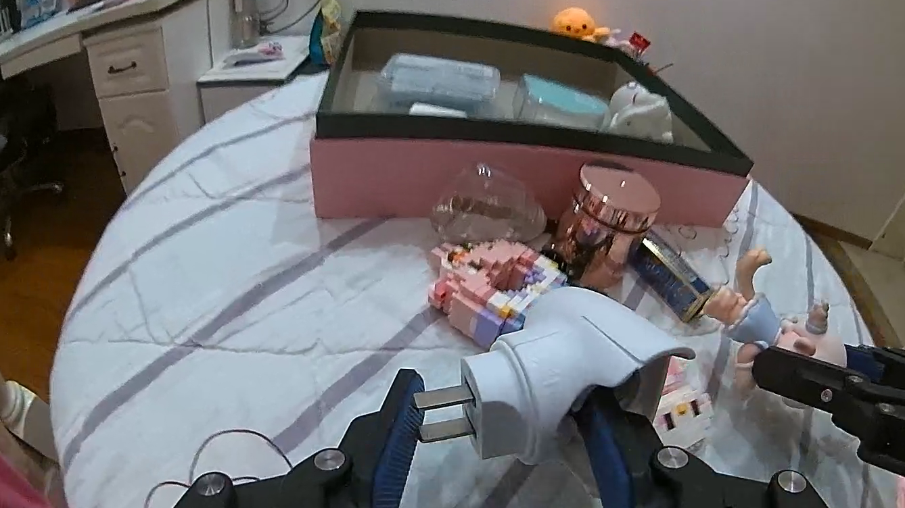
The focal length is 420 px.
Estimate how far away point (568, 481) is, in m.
0.133
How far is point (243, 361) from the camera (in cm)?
13.6
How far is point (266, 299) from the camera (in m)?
0.158
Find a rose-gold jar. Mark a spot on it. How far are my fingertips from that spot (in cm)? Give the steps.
Where the fingertips would meet: at (495, 380), depth ≈ 13.1 cm
Rose-gold jar: at (613, 210), depth ≈ 18.0 cm
Ahead = object depth − fingertip depth = 18.0 − 13.1 = 4.9 cm
Right of the fingertips ≈ 5.3 cm
Down from the fingertips ≈ -6.2 cm
Total distance = √(ahead² + right² + down²) = √(4.9² + 5.3² + (-6.2)²) = 9.5 cm
